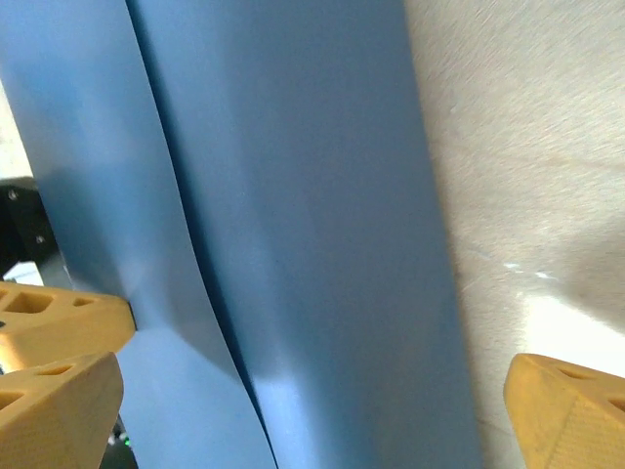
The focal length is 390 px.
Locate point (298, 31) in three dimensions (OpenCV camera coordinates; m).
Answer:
(-0.002, -0.041, 0.079)

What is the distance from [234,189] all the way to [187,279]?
34 mm

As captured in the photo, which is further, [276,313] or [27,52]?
[27,52]

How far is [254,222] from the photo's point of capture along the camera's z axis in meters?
0.080

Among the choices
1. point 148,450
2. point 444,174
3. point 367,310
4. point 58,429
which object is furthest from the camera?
point 148,450

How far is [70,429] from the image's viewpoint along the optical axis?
77 mm

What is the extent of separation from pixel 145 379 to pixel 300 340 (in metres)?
0.089

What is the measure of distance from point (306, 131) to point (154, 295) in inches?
2.79

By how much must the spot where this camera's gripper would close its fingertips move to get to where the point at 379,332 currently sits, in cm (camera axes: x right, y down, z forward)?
(1.7, -0.9, 0.3)

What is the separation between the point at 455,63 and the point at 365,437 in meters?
0.101

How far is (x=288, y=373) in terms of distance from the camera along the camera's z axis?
8.7 cm

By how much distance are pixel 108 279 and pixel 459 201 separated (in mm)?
122

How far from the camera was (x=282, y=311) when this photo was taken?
0.083 m

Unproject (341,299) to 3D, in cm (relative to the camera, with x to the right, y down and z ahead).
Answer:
(0.7, 1.5, 8.8)

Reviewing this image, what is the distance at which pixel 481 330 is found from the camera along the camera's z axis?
0.124m

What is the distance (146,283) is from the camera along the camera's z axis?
0.117 m

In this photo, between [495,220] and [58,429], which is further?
[495,220]

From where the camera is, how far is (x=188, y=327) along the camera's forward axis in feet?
0.354

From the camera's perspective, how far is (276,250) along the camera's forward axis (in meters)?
0.081

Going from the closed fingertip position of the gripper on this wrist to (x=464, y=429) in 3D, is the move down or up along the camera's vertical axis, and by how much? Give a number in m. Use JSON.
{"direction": "down", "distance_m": 0.031}

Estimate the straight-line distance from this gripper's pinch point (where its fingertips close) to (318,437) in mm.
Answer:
15

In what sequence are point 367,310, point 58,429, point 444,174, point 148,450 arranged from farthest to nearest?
point 148,450 > point 444,174 > point 367,310 > point 58,429

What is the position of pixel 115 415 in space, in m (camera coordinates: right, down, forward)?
(-0.048, 0.045, 0.094)

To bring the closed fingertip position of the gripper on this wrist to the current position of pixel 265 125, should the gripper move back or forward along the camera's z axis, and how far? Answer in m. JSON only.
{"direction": "back", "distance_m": 0.017}

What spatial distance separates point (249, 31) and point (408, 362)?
0.089 m

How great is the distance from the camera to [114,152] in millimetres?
105

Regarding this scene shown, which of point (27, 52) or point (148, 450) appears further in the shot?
point (148, 450)
